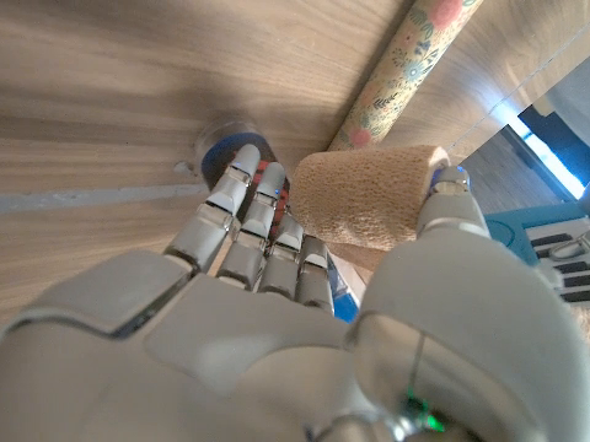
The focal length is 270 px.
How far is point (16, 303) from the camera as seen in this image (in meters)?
0.293

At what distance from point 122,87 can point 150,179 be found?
0.285ft

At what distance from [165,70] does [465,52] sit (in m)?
0.357

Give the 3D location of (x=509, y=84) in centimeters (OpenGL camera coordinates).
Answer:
(39.7, 23.4, -50.7)

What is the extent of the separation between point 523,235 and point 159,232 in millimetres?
454

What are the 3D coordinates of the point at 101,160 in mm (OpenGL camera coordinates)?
(-145, 42, -210)

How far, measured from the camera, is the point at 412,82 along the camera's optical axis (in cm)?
26.3

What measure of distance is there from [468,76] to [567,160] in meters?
1.623

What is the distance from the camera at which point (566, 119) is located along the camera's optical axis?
3.689ft

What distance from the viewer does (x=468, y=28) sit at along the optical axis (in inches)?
12.27

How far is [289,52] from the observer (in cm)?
21.8

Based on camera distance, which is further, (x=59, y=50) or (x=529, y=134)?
(x=529, y=134)

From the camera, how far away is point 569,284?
0.283 meters

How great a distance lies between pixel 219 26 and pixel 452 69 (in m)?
0.325

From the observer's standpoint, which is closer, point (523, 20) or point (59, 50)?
point (59, 50)

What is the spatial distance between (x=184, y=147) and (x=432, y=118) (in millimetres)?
398

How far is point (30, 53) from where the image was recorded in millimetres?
143

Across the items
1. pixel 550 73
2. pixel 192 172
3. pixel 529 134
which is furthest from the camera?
pixel 529 134

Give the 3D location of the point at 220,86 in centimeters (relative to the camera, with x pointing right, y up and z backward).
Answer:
(-5.6, 9.4, -21.1)

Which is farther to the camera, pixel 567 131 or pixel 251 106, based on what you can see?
pixel 567 131

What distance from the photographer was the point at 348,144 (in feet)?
1.043

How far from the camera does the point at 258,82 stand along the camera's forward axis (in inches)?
8.88

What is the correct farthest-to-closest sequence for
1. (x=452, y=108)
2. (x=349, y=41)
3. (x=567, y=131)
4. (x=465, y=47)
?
(x=567, y=131) > (x=452, y=108) > (x=465, y=47) > (x=349, y=41)
